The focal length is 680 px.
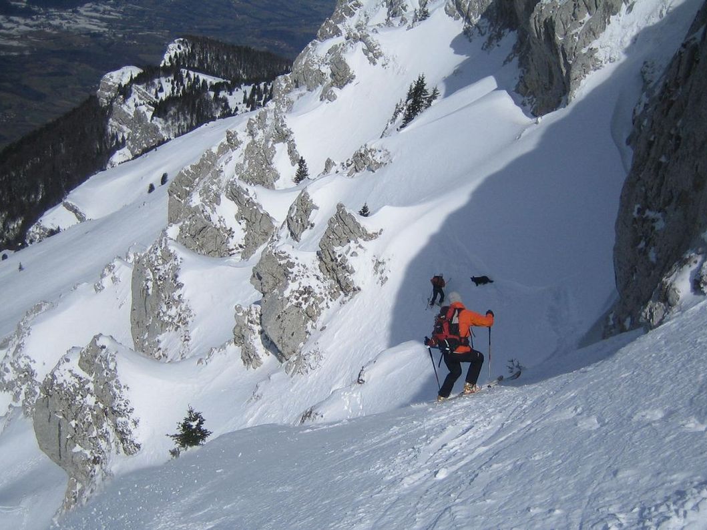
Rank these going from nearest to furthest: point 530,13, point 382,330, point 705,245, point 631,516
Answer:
point 631,516 → point 705,245 → point 382,330 → point 530,13

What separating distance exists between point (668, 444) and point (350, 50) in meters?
52.6

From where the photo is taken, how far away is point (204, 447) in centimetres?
1484

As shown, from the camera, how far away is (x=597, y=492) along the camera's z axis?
5.04 metres

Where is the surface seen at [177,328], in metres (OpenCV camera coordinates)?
(-9.28, 3.36, 36.13)

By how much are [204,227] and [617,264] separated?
31438 mm

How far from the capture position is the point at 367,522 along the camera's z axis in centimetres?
625

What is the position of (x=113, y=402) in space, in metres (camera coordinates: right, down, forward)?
(-9.80, 5.63, 28.05)

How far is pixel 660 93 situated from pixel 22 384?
4001 centimetres

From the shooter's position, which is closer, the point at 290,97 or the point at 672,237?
the point at 672,237

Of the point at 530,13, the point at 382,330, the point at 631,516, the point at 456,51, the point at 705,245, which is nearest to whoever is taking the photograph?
the point at 631,516

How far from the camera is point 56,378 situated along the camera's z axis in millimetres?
31328

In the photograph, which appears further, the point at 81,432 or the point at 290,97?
the point at 290,97

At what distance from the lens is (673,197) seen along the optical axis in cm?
1453

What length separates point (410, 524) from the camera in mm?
5869

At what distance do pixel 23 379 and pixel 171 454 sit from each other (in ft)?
97.4

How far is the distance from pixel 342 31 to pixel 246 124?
62.4 feet

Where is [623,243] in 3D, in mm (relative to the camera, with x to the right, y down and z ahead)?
(6590, -514, 16354)

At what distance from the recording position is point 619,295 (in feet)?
57.3

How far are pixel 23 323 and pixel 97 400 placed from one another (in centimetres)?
1961

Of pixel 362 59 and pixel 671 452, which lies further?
pixel 362 59

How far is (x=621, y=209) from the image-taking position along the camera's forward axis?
16895 mm

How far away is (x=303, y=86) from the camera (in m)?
57.0
